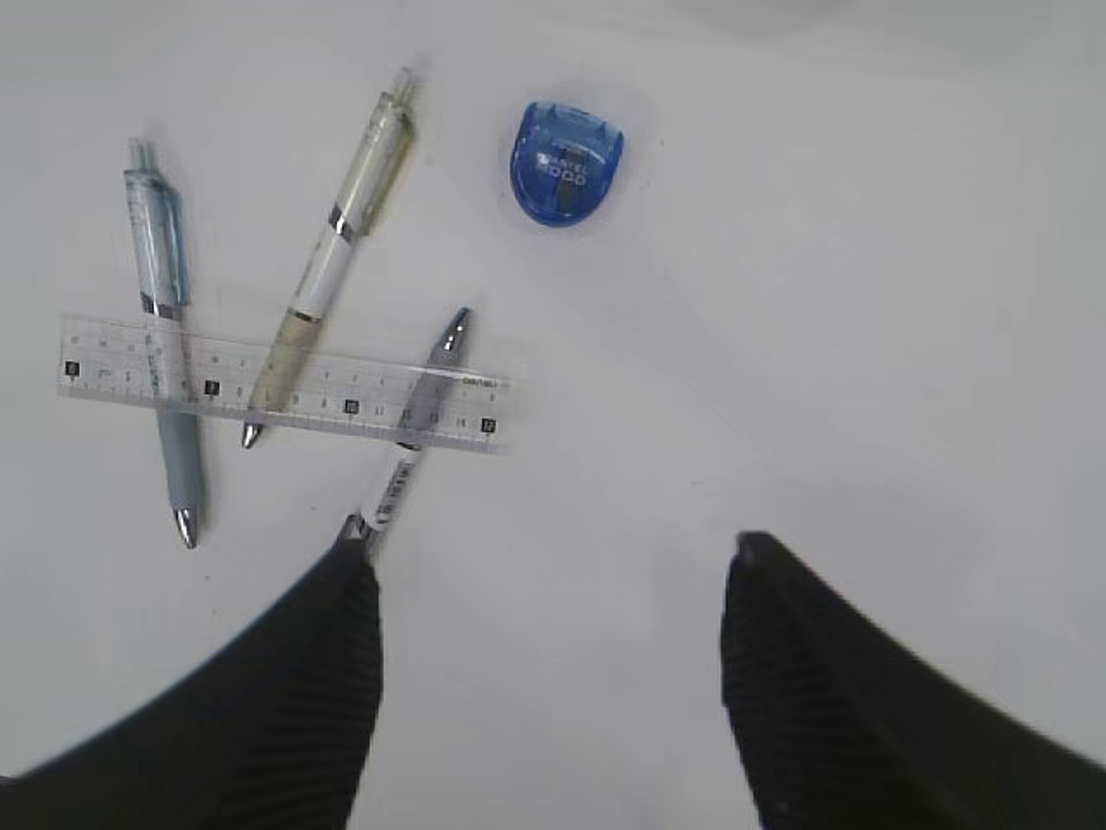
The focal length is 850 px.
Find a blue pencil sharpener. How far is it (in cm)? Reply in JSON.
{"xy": [565, 165], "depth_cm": 29.0}
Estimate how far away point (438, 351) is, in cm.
31.1
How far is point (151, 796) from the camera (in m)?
0.06
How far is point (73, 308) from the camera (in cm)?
31.6
